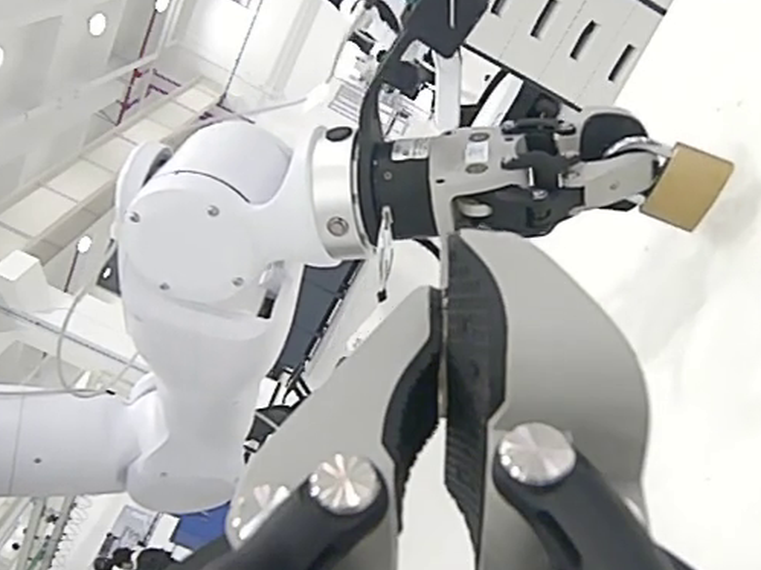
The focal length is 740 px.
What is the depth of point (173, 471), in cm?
52.6
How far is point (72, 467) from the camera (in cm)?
53.9
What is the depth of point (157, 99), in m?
5.882
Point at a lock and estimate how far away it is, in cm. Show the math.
Position in the image: (691, 185)
Opposite edges: (668, 223), (707, 152)
Size in pixels = sqrt((707 - 668)^2 + (223 - 152)^2) = 81 px
Physical size ≈ 4.1 cm
Depth = focal length * physical size / size in pixels = 740 * 4.1 / 81 = 37.5 cm
